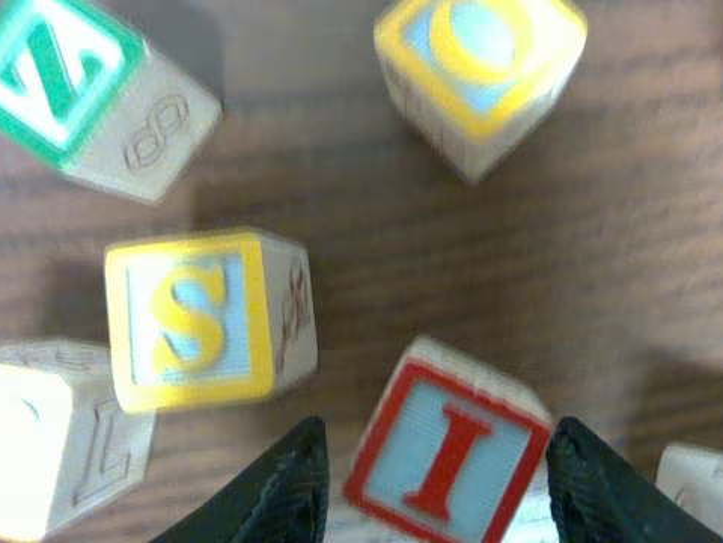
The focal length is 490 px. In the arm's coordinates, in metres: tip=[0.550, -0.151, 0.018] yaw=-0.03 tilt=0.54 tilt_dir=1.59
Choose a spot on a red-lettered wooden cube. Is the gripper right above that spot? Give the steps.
Red-lettered wooden cube: at (458, 432)
Where the gripper would land: (429, 445)
Error right in the picture ≈ 0.006 m
Error up in the picture ≈ 0.005 m
Picture right, in the arm's axes = (cos(yaw), sin(yaw)) = (cos(-0.03), sin(-0.03)) = (1.000, -0.030)
Picture up, in the arm's axes = (-sin(yaw), cos(yaw)) = (0.030, 1.000)
Move = error right × picture right + error up × picture up = 0.006 × (1.000, -0.030) + 0.005 × (0.030, 1.000) = (0.006, 0.005) m
Target = tip + move = (0.550, -0.151) + (0.006, 0.005) = (0.556, -0.146) m
Distance to move = √(0.006² + 0.005²) = 0.008 m
Lined up (within 0.02 m)? 0.008 < 0.02, so yes
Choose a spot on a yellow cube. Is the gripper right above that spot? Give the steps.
Yellow cube: at (208, 291)
Where the gripper would land: (429, 445)
Error right in the picture ≈ -0.041 m
Error up in the picture ≈ 0.029 m
Picture right, in the arm's axes = (cos(yaw), sin(yaw)) = (cos(-0.03), sin(-0.03)) = (1.000, -0.030)
Picture up, in the arm's axes = (-sin(yaw), cos(yaw)) = (0.030, 1.000)
Move = error right × picture right + error up × picture up = -0.041 × (1.000, -0.030) + 0.029 × (0.030, 1.000) = (-0.040, 0.030) m
Target = tip + move = (0.550, -0.151) + (-0.040, 0.030) = (0.510, -0.121) m
Distance to move = √((-0.040)² + 0.030²) = 0.050 m
Lined up (within 0.02 m)? 0.050 ≥ 0.02, so no
